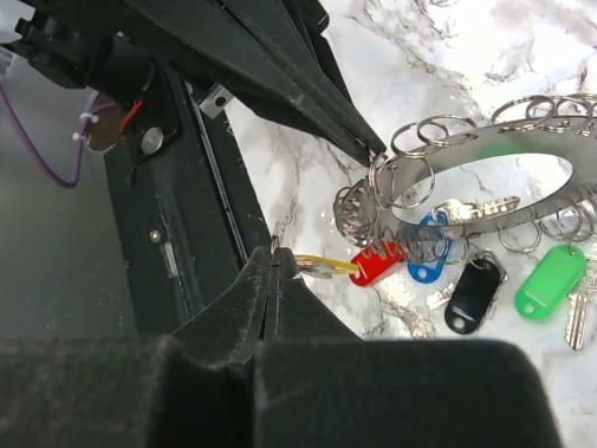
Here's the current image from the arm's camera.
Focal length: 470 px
How far is the black tag seen at (477,285) from the plain silver key seen at (595,281)? No need to be exact. Reply in plain English.
The distance is about 62 mm.
Sanity check: how long is the green key seen at (562,267) really? No need to be exact. Reply in plain English.
I'd guess 48 mm.
What's the distance from my viewpoint to the black tag seen at (477,285)? No need to be exact. Reply in plain English.
It's about 280 mm away.
